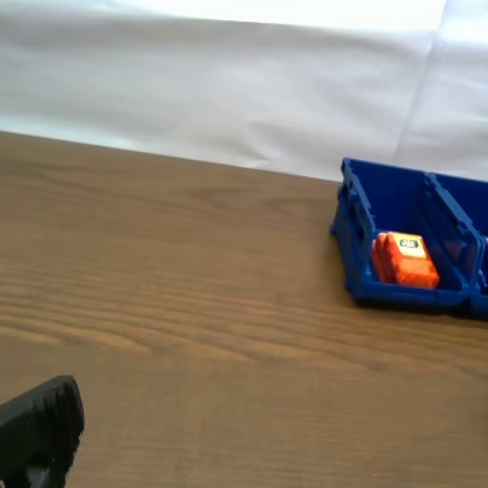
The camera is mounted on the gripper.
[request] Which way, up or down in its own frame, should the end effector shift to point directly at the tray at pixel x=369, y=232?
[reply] Down.
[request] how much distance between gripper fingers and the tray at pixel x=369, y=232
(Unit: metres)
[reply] Approx. 0.300m.
